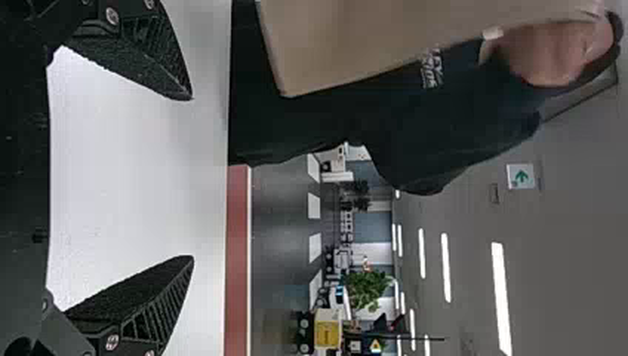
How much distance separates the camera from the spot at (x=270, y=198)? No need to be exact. The spot at (x=270, y=198) sits about 156 inches away.
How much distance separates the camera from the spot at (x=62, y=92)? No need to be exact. The spot at (x=62, y=92) sits about 11 inches away.
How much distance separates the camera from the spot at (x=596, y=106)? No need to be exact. The spot at (x=596, y=106) sits about 86 inches away.
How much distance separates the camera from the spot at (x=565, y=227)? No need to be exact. The spot at (x=565, y=227) sits about 101 inches away.
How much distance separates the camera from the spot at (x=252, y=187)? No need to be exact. The spot at (x=252, y=187) sits about 131 inches away.
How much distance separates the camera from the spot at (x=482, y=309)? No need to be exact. The spot at (x=482, y=309) sits about 174 inches away.
